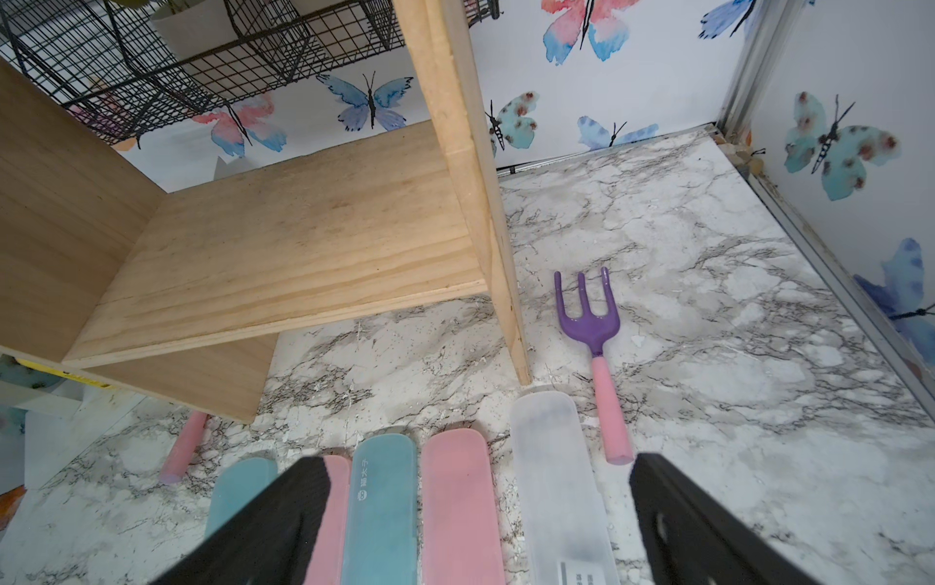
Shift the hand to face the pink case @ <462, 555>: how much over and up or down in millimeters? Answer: left by 13 millimeters, down by 266 millimeters
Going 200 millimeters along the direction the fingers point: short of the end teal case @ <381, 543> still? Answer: no
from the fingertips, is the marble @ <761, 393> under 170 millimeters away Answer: no
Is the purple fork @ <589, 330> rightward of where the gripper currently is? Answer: yes
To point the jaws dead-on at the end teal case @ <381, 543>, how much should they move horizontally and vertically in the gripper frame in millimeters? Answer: left by 97 millimeters, down by 280 millimeters
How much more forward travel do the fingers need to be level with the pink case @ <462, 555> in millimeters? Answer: roughly 114 millimeters
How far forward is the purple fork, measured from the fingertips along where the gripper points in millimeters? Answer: roughly 279 millimeters
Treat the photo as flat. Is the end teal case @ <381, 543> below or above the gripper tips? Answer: below
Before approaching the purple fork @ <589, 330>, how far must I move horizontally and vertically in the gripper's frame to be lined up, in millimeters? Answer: right by 140 millimeters, down by 132 millimeters
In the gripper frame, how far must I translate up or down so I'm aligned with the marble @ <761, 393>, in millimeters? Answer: down by 149 millimeters
